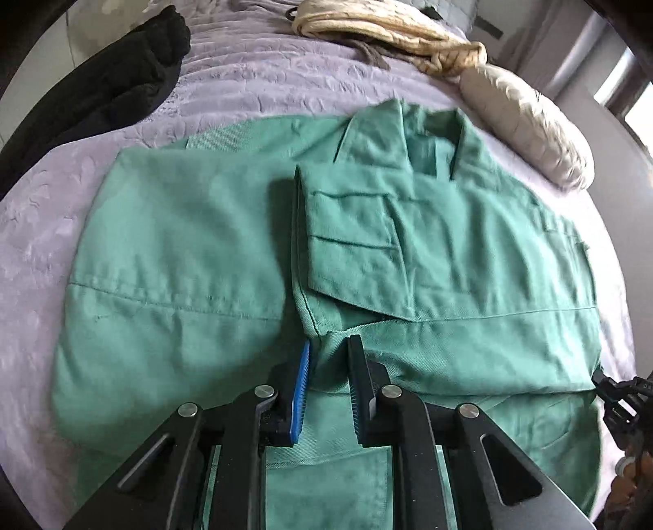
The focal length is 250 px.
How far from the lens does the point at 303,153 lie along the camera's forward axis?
0.584 feet

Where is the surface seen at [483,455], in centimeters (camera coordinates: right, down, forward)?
(4.2, 4.9, 4.6)

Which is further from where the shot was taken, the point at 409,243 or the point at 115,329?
the point at 409,243

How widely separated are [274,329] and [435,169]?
7.37 inches

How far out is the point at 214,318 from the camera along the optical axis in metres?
0.13

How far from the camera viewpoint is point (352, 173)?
17.4 cm

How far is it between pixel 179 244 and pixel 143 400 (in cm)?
9.7

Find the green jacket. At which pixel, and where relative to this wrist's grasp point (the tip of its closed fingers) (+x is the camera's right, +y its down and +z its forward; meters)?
(171, 261), offset (-0.095, -0.044, 0.003)

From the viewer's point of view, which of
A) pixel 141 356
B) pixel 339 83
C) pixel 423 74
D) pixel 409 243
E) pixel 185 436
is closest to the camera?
pixel 185 436

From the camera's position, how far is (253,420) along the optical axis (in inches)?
2.53

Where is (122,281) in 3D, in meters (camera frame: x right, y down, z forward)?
(-0.128, 0.003, 0.120)

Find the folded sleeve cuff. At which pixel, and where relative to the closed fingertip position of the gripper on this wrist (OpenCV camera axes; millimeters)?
(322, 326), offset (-2, -8, 4)

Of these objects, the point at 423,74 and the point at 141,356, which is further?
the point at 423,74

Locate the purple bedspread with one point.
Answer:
(253,82)

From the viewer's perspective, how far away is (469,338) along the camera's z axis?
14.8 centimetres

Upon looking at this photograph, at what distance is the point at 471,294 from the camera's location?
0.16 metres

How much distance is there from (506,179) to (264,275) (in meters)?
0.27

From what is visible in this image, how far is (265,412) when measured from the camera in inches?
2.83

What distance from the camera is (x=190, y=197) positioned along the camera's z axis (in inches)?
5.97

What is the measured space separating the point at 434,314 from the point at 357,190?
0.321ft
